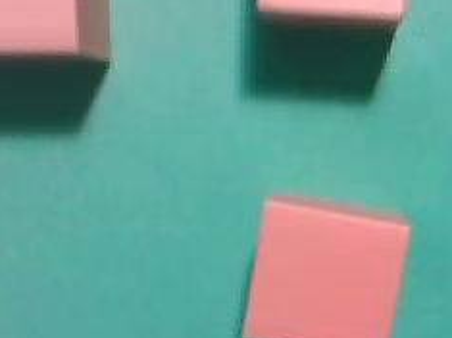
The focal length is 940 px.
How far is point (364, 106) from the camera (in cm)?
21.7
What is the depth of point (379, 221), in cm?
19.0
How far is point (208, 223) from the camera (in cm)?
21.9
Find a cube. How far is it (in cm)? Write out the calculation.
Position in the image: (327, 267)
Endpoints: (254, 266), (398, 291)
Apparent size = √((398 − 254)² + (291 − 266)²) = 146 px
True size ≈ 3.0 cm
Depth = focal length × true size ÷ apparent size = 940 × 3.0 ÷ 146 = 19.3 cm
